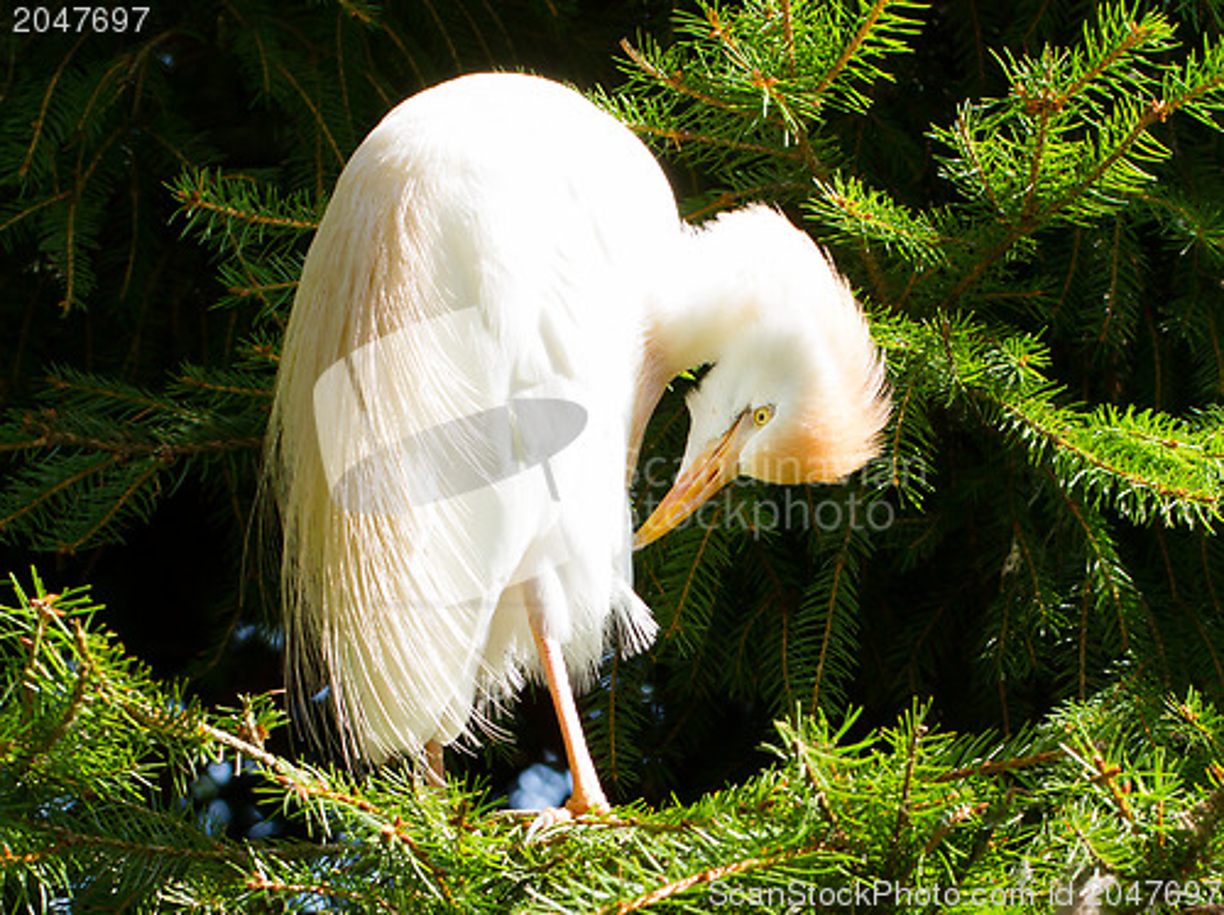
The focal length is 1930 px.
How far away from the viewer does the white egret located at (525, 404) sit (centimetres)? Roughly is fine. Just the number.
75

